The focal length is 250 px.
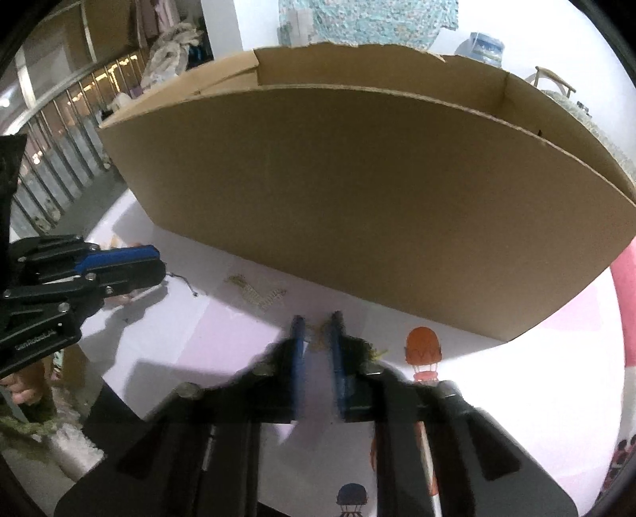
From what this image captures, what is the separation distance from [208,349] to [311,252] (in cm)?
8.2

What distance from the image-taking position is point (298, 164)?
70mm

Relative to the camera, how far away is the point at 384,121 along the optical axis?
0.047 m

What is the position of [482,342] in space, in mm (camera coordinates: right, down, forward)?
(95, 45, 110)

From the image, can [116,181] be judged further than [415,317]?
Yes

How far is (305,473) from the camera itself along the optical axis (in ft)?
0.277

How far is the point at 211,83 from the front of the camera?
7.12 inches

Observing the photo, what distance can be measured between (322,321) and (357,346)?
4.0cm

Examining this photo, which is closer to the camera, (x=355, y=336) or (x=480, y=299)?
(x=480, y=299)

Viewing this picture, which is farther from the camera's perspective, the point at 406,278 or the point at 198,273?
the point at 198,273

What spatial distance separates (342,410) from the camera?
0.067 meters

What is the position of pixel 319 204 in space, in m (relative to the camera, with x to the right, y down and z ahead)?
(0.002, -0.020, 0.082)

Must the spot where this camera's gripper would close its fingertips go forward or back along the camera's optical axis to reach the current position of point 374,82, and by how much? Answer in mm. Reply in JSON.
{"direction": "forward", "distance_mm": 67}

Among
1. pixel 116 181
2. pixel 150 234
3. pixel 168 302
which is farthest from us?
pixel 116 181

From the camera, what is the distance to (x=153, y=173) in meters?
0.112

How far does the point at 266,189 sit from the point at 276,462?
0.406 ft

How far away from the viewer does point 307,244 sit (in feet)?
0.357

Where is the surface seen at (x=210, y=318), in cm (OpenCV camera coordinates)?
(-6.3, 3.3, 13.7)

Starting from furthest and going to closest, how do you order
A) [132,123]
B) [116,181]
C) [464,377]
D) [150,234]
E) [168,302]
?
[116,181]
[150,234]
[168,302]
[464,377]
[132,123]

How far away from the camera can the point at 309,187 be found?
3.04 inches

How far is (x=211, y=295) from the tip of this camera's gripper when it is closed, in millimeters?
71

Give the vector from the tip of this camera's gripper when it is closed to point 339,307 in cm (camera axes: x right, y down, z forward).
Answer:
(1.2, -1.2, 0.4)

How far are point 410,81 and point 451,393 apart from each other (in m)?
0.258

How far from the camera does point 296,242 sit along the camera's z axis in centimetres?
11.1

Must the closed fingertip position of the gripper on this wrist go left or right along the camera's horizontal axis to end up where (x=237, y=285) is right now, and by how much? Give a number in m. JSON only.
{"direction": "left", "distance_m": 0.050}

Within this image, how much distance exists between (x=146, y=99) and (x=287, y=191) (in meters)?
0.172

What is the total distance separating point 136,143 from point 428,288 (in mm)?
161
